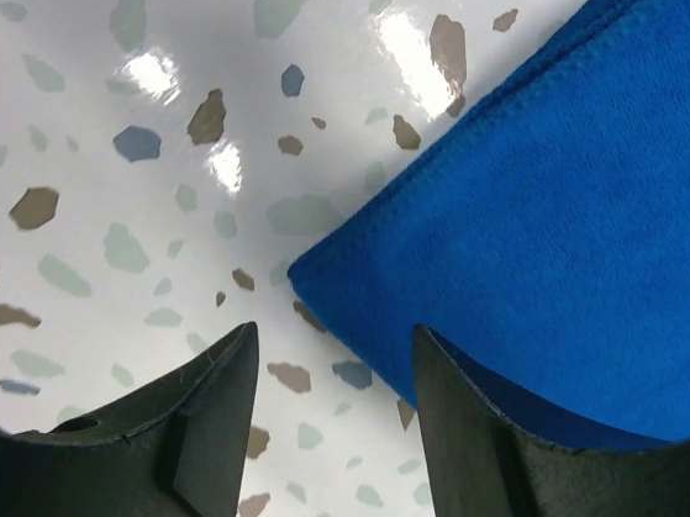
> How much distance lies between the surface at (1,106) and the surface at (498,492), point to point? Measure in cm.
18.3 centimeters
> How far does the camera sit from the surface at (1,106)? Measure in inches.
6.2 inches
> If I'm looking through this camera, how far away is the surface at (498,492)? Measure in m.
0.069 meters
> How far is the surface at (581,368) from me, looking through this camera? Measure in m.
0.192 meters
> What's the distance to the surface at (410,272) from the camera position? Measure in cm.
17.2 centimeters
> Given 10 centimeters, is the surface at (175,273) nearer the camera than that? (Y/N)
N
